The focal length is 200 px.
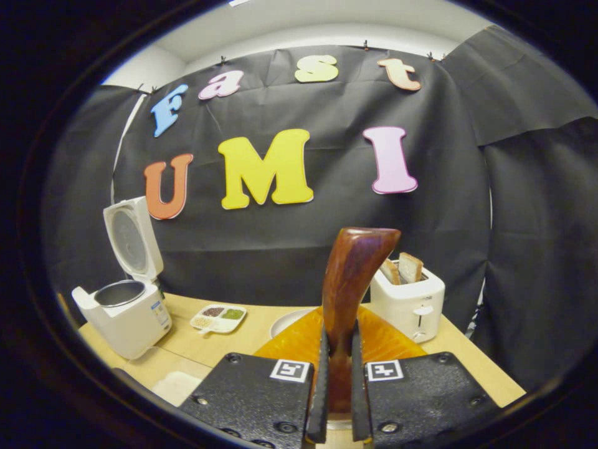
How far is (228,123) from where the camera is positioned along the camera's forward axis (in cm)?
70.1

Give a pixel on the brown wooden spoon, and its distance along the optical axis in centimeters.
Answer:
(351, 280), 8.1 centimeters

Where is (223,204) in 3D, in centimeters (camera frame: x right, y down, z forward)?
(-28.9, -8.4, 72.7)

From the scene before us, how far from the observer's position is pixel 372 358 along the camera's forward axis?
0.066 m

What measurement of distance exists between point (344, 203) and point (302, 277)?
338mm

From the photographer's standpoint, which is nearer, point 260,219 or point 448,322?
point 448,322

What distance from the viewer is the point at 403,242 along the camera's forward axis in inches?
26.17

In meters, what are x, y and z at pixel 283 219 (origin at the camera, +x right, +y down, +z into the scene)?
(-0.057, -0.021, 0.707)

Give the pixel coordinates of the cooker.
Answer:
(124, 312)

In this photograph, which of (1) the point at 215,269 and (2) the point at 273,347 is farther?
(1) the point at 215,269

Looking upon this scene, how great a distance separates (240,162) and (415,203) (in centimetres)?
67.8

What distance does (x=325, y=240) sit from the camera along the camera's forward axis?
27.40 inches

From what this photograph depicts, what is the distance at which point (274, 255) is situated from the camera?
2.358ft

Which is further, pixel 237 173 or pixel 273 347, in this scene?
pixel 237 173

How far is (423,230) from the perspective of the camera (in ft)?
2.140

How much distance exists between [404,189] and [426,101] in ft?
1.675

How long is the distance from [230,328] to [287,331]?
46.1 centimetres

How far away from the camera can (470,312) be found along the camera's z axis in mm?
622

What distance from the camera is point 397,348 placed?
7.0cm
